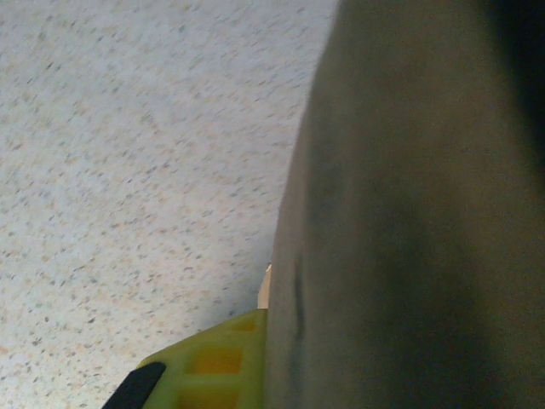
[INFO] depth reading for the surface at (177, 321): 0.22 m.
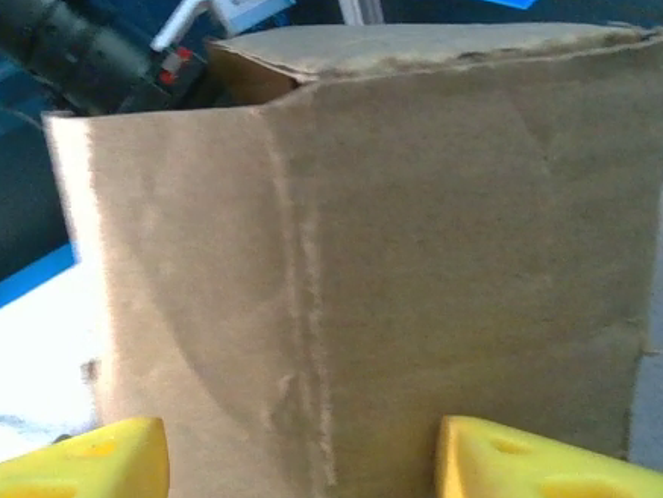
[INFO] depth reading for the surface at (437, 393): 0.09 m.
